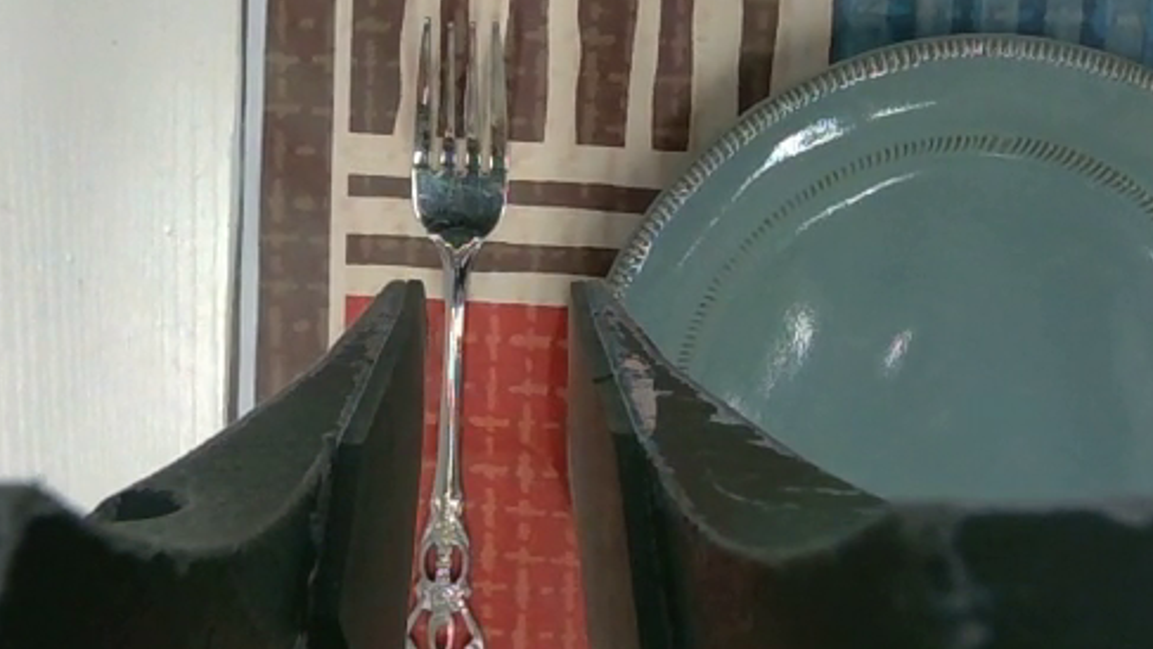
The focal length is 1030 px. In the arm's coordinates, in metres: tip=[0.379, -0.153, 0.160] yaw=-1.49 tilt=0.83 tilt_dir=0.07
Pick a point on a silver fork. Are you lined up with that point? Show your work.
Silver fork: at (460, 129)
Going straight down, the gripper lands at: (496, 210)
Error right in the image ≈ -0.010 m
Error up in the image ≈ 0.024 m
Image right, in the arm's axes = (cos(yaw), sin(yaw)) = (cos(-1.49), sin(-1.49)) = (0.081, -0.997)
Image up, in the arm's axes = (-sin(yaw), cos(yaw)) = (0.997, 0.081)
Move = error right * image right + error up * image up = -0.010 * (0.081, -0.997) + 0.024 * (0.997, 0.081) = (0.023, 0.012) m
Goal = tip + move = (0.379, -0.153) + (0.023, 0.012) = (0.402, -0.141) m
Distance to move = sqrt(0.023^2 + 0.012^2) = 0.026 m
Lined up (within 0.02 m)? 0.026 >= 0.02, so no
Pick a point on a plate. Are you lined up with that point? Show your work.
Plate: at (983, 266)
Going straight down, the gripper lands at: (496, 210)
Error right in the image ≈ 0.138 m
Error up in the image ≈ -0.016 m
Image right, in the arm's axes = (cos(yaw), sin(yaw)) = (cos(-1.49), sin(-1.49)) = (0.081, -0.997)
Image up, in the arm's axes = (-sin(yaw), cos(yaw)) = (0.997, 0.081)
Move = error right * image right + error up * image up = 0.138 * (0.081, -0.997) + (-0.016) * (0.997, 0.081) = (-0.005, -0.139) m
Goal = tip + move = (0.379, -0.153) + (-0.005, -0.139) = (0.374, -0.292) m
Distance to move = sqrt((-0.005)^2 + (-0.139)^2) = 0.139 m
Lined up (within 0.02 m)? 0.139 >= 0.02, so no
